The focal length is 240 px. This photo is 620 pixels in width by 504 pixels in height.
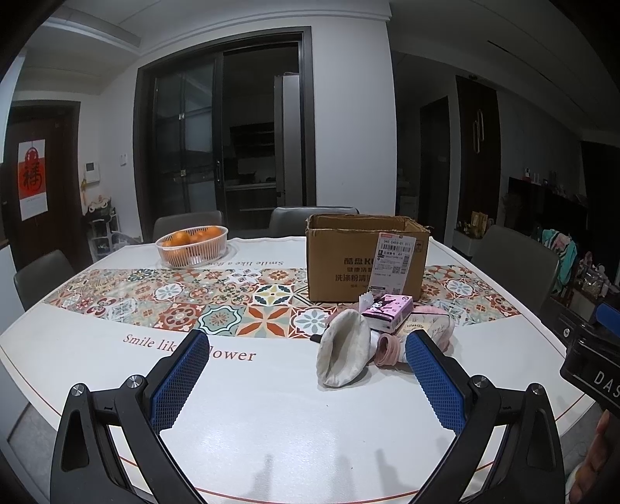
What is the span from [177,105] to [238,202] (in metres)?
2.11

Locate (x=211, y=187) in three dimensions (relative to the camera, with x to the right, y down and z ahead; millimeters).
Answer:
(-763, -608, 1736)

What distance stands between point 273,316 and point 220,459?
0.916 feet

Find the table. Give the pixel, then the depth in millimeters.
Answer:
(252,407), 249 millimeters

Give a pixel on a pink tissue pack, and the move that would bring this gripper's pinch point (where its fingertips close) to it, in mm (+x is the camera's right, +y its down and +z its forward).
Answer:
[389, 309], offset (118, 31, 191)

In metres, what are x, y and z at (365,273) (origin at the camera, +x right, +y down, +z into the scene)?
(0.110, 0.018, 0.437)

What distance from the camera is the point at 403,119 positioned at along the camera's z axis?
3.13 m

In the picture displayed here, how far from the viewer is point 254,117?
10.297 ft

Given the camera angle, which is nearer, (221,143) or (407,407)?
(407,407)

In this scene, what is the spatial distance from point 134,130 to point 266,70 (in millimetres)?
1608

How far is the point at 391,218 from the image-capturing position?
532 mm

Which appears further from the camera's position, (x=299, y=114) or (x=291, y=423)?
(x=299, y=114)

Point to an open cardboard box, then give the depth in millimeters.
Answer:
(366, 258), 425 millimeters

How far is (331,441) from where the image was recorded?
205 millimetres

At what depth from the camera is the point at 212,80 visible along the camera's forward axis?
1.37 m

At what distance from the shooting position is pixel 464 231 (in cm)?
220.3

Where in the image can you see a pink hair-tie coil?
(388, 347)

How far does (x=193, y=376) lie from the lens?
0.09 metres

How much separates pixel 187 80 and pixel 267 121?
196.8cm

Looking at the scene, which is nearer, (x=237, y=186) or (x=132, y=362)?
(x=132, y=362)

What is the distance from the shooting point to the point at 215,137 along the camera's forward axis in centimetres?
154.7
